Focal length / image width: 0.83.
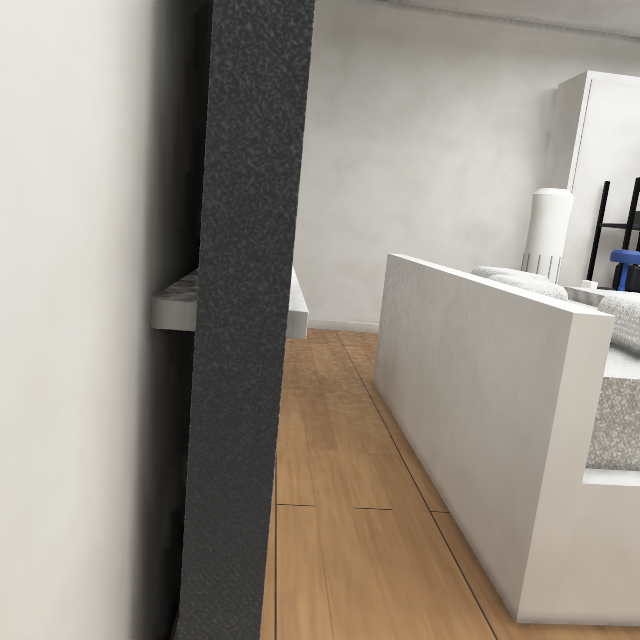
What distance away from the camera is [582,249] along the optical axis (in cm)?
431.7

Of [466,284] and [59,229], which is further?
[466,284]

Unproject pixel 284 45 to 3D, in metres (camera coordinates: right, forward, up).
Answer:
(-0.039, 0.590, 0.303)

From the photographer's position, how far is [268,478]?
2.245ft

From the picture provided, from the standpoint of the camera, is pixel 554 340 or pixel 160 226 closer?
pixel 160 226

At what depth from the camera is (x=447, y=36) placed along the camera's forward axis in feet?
14.483

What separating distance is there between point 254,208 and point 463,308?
1.347 metres

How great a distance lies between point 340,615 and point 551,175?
4.189m

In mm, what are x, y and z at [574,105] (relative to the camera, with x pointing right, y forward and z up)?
(2010, 4215, 1694)

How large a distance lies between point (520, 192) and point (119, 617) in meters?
4.753

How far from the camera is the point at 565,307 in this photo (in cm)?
125.0

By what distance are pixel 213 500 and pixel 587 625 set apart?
1.160 meters

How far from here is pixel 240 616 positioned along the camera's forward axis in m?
0.719

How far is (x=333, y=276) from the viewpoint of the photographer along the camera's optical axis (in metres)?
4.714

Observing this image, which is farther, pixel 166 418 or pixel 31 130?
pixel 166 418

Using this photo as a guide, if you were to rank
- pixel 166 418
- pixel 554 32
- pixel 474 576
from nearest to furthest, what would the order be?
pixel 166 418 → pixel 474 576 → pixel 554 32

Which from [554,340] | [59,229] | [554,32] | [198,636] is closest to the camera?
[59,229]

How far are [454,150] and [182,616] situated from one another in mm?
4505

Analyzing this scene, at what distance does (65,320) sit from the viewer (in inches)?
16.33

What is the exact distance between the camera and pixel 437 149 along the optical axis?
4.579 meters

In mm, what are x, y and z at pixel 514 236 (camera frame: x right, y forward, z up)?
(1740, 4776, 747)

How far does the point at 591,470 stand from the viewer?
1329mm

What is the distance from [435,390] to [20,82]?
190.3 cm
